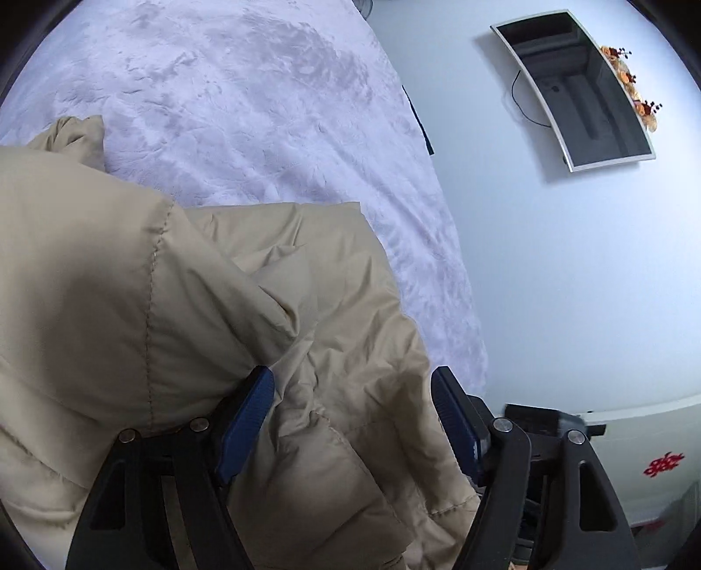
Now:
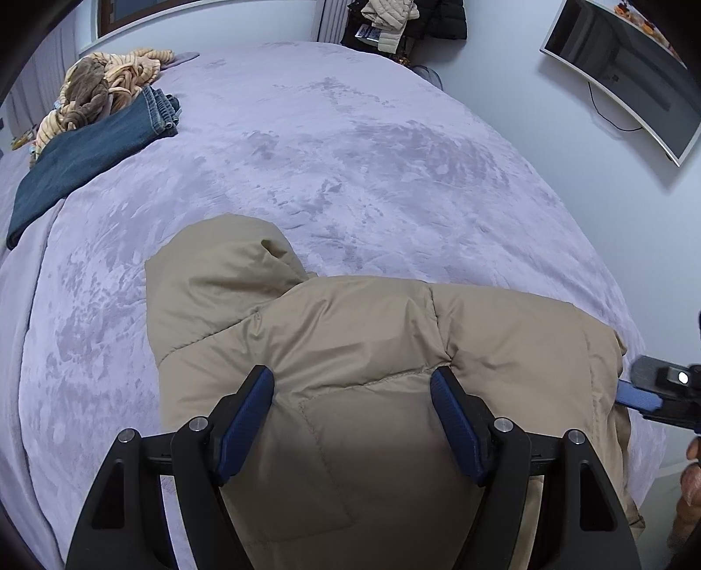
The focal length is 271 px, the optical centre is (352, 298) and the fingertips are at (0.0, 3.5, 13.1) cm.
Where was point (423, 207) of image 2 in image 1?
[266, 95]
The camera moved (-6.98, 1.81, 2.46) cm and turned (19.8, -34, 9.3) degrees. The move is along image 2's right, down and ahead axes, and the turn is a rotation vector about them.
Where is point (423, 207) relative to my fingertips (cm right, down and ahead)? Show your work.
Match in image 1: (266, 95)
Lens distortion: too large to triangulate
Estimated depth ≈ 30.9 cm
Right of the camera ≈ 8.6 cm
Down from the camera ≈ -11.1 cm
Offset = (right, down, depth) - fingertips = (8.6, -11.1, 30.9) - (0.0, 3.5, 13.1) = (8.6, -14.6, 17.8) cm
Would closing now pinch that exact spot? no
